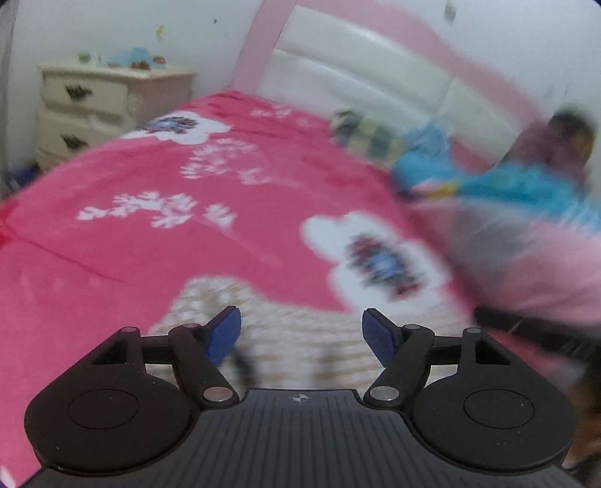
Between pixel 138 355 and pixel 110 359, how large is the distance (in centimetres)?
1.2

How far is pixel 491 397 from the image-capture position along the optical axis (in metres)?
0.051

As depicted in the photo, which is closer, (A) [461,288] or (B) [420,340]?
(B) [420,340]

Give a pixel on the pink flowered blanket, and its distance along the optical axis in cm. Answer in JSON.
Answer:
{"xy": [150, 244], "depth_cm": 24.5}

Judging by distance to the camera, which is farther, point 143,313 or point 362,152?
point 362,152

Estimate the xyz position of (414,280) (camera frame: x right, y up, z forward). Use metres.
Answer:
(0.158, -0.049, 0.378)

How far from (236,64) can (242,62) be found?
0.023m

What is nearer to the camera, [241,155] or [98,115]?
[241,155]

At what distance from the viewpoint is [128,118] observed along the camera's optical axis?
2.074 feet

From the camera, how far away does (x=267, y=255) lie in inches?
12.03

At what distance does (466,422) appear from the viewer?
4.6cm

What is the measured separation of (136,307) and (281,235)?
19.6cm

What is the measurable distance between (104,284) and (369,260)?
1.041ft

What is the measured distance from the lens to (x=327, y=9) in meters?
0.697

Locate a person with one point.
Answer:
[564,143]

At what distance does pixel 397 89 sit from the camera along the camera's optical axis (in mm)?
816

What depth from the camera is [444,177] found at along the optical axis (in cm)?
49.1

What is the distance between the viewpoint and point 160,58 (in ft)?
2.613

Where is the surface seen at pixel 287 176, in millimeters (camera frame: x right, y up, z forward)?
(-29, 122, 483)
